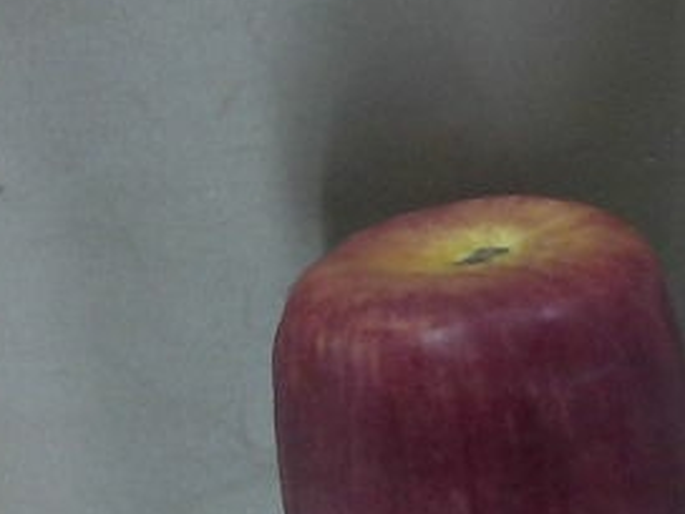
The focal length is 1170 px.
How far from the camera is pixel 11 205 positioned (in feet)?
0.792

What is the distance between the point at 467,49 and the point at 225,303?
0.236ft

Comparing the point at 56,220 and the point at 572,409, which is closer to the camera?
the point at 572,409

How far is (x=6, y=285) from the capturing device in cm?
24.7

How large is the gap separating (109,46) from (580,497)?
0.125 meters

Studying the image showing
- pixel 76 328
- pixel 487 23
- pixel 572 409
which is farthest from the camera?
pixel 76 328

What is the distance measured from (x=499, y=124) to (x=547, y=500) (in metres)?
0.083

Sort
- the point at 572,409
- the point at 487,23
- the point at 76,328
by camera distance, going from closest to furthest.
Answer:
the point at 572,409, the point at 487,23, the point at 76,328

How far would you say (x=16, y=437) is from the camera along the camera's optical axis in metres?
0.257

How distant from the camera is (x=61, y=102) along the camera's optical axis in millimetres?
234

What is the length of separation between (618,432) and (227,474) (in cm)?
10.6

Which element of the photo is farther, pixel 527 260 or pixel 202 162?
pixel 202 162

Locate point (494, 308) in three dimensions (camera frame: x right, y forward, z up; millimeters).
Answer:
(23, 175, -8)

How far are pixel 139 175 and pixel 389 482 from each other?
9.2cm

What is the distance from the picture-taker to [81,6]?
0.748 ft

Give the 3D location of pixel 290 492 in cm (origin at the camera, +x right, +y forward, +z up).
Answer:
(-0.8, 19.5, -3.9)

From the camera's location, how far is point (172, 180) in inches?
9.33

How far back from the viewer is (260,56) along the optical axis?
228mm

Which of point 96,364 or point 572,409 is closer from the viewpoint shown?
point 572,409

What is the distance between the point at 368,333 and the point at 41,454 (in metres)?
0.109

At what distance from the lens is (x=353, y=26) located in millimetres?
225

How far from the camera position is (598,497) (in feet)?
0.574

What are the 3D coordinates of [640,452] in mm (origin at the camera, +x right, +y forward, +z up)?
(46, 177, -30)
